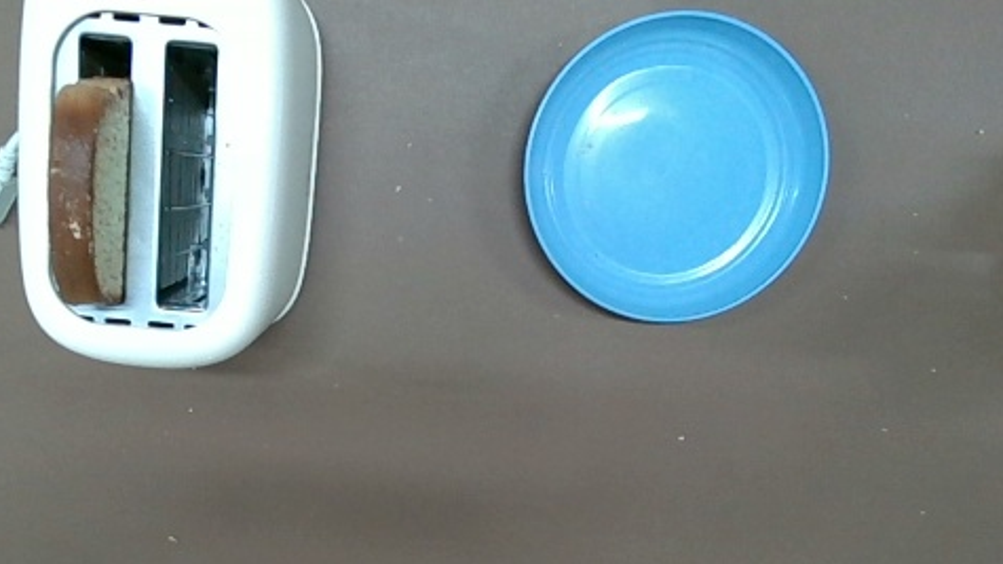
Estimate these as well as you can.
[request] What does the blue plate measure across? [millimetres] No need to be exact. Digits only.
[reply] 199
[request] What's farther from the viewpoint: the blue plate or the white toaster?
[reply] blue plate
